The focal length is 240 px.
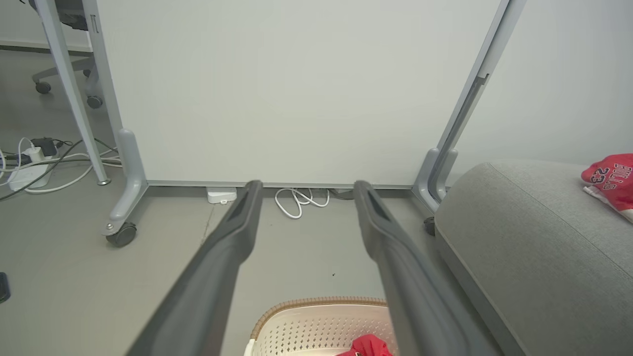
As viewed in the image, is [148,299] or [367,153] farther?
[367,153]

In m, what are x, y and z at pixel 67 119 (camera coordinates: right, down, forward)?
(-1.199, -0.237, 1.110)

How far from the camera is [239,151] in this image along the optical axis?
2.390 ft

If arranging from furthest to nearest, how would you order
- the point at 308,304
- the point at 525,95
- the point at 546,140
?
the point at 546,140 → the point at 525,95 → the point at 308,304

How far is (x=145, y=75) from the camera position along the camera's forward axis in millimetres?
576

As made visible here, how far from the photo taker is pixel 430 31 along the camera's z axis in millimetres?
628

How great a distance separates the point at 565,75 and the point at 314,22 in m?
0.834

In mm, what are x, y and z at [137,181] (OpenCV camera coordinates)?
(-530, 36, 701)

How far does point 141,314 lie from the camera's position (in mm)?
488

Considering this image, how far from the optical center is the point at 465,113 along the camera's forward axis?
78.6cm

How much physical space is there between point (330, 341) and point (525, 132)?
0.961m

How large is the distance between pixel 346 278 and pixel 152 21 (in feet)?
2.522

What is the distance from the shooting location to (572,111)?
829mm

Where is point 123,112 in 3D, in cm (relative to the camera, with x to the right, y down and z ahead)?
(-50.2, -14.8, 61.4)

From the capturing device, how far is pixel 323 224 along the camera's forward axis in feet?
2.604

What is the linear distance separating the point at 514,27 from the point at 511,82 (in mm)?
166

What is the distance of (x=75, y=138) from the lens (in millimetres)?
989

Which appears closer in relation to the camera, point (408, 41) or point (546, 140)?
point (408, 41)

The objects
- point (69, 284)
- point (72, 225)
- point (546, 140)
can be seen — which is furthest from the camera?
point (546, 140)

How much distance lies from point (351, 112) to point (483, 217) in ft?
1.408

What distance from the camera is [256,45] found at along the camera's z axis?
582mm

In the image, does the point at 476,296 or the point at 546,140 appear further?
the point at 546,140

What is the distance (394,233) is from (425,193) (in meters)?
0.915
